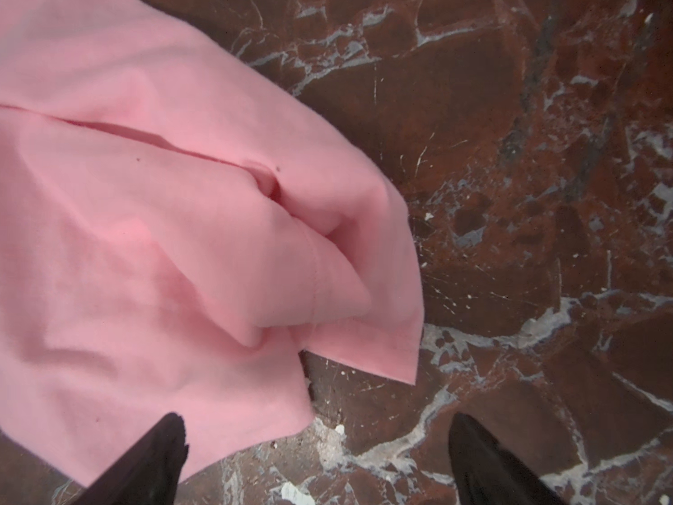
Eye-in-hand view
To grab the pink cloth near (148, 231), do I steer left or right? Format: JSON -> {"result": "left"}
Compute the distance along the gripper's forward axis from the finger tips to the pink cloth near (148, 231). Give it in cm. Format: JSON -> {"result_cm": 5.8}
